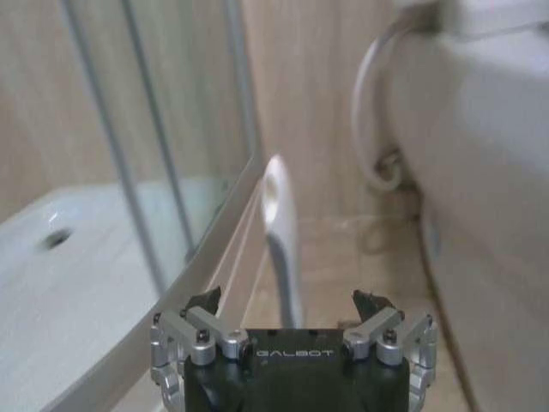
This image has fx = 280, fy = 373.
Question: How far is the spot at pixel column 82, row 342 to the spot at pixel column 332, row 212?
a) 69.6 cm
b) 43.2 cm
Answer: a) 69.6 cm

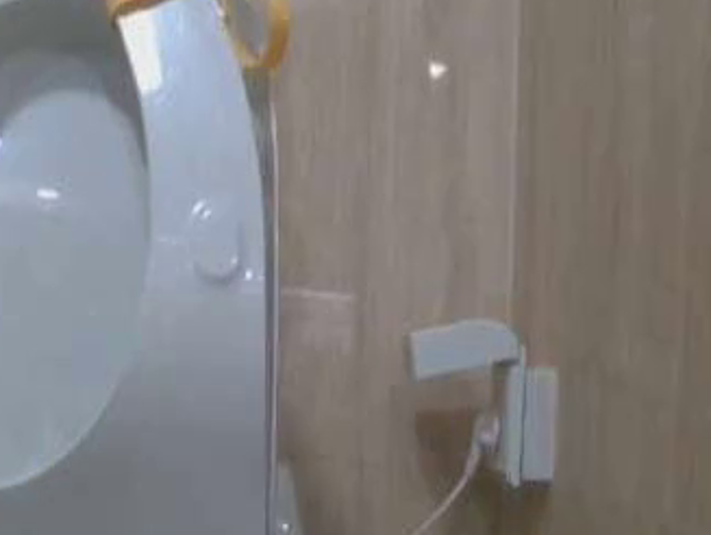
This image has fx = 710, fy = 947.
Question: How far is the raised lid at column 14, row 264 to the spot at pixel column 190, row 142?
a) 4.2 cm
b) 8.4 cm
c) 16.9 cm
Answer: c) 16.9 cm

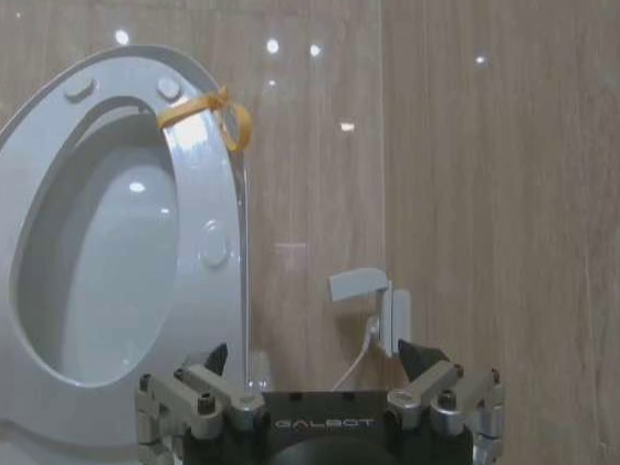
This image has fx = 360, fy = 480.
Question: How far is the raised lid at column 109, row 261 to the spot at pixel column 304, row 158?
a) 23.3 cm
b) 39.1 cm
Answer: b) 39.1 cm

